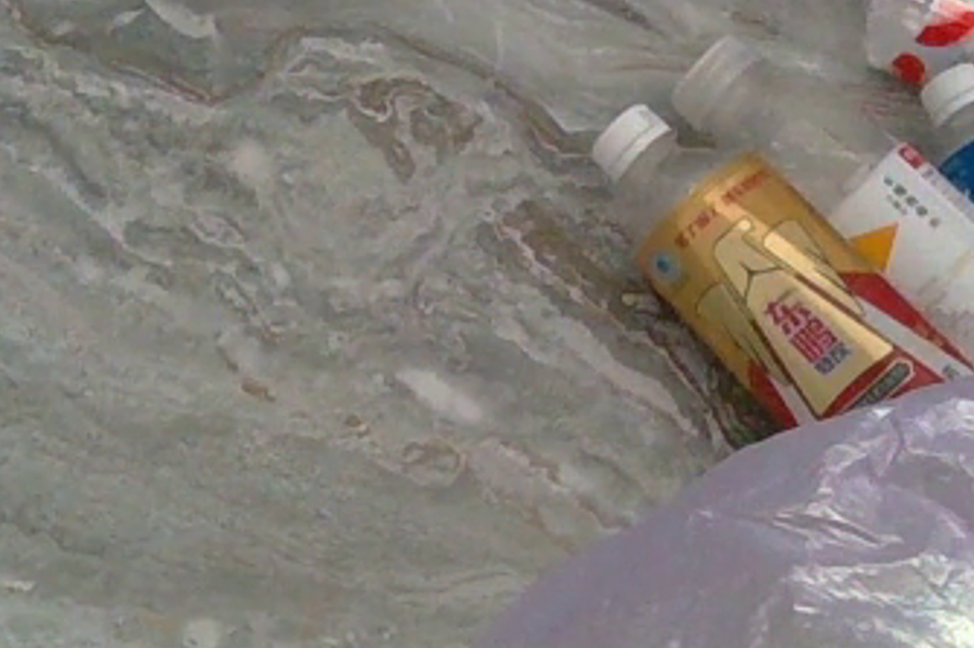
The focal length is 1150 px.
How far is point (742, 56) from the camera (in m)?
0.482
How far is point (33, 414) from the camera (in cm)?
34.9
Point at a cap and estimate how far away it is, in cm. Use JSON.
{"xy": [638, 126], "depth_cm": 44.3}
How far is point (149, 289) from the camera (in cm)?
38.3
